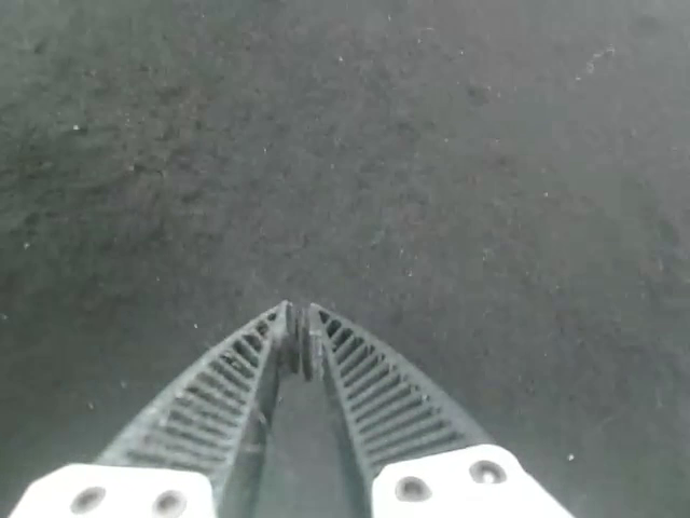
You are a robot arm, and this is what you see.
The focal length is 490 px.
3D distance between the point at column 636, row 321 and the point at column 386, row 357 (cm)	16.4
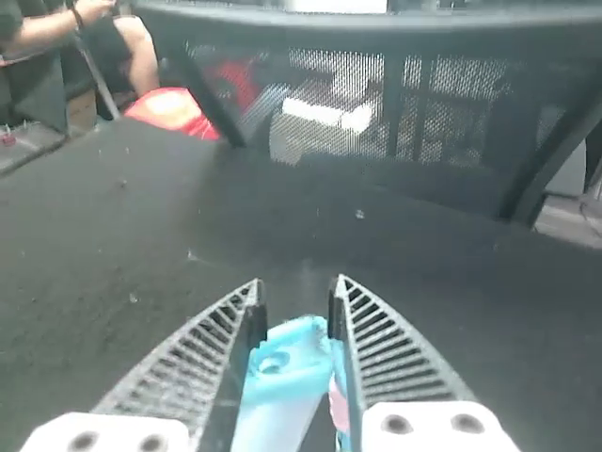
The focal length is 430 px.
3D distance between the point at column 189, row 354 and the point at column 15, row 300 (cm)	38.7
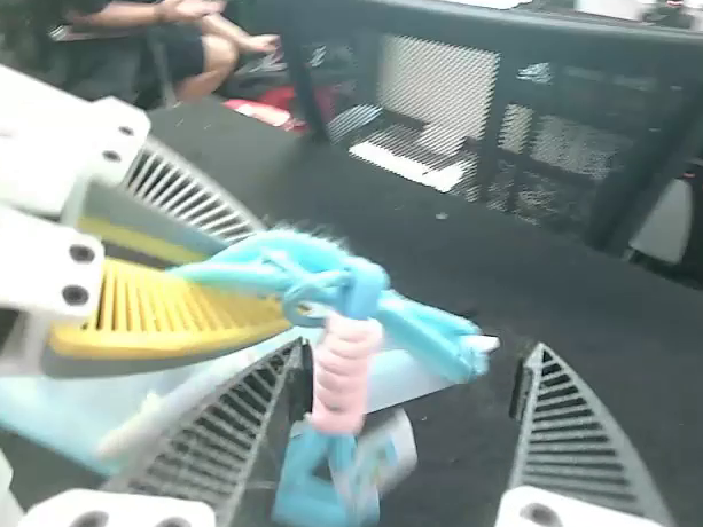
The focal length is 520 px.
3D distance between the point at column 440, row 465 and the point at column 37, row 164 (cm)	26.3
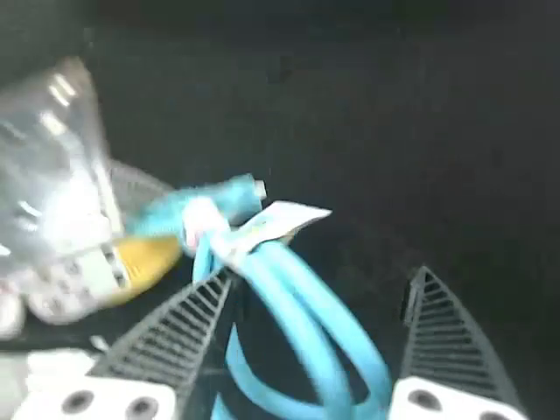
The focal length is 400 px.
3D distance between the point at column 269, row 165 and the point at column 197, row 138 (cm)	7.4
